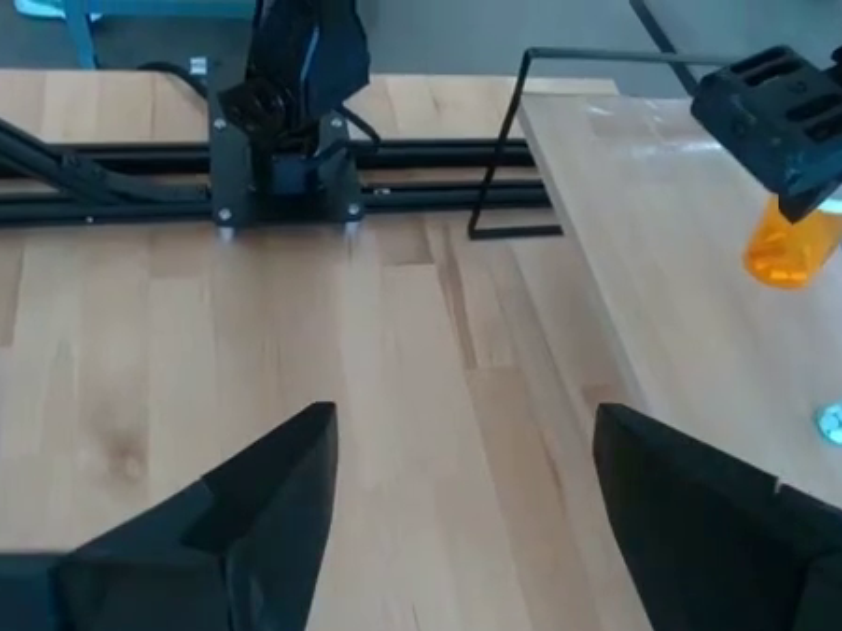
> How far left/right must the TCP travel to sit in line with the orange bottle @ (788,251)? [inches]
right: 7.8 inches
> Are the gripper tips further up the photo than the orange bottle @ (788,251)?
no
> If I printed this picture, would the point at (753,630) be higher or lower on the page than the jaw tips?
lower
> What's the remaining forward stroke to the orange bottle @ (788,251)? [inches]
8.9 inches
